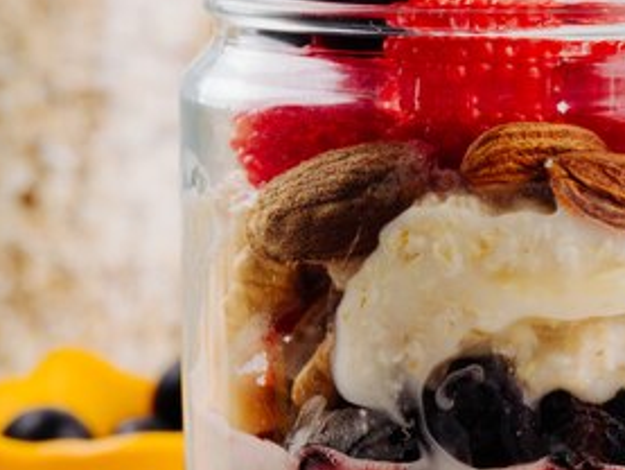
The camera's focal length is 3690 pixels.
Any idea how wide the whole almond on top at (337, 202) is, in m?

Looks like 0.013 metres.

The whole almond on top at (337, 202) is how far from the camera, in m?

Maybe 0.431 metres.

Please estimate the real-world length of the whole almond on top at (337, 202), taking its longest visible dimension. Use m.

0.023 metres.

